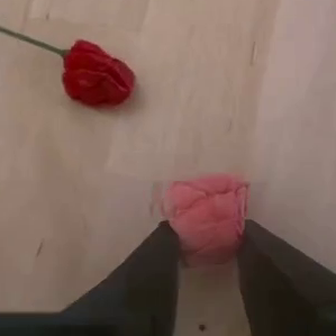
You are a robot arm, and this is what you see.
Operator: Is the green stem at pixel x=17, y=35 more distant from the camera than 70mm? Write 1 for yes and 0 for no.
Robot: 1
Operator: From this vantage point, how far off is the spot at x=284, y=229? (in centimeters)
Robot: about 11cm
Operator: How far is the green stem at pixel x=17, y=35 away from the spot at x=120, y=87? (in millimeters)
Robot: about 51mm
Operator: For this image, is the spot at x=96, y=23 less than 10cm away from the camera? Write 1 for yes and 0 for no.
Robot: 0
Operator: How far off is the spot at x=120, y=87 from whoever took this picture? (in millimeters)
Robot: about 118mm
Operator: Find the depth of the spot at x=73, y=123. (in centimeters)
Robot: about 13cm
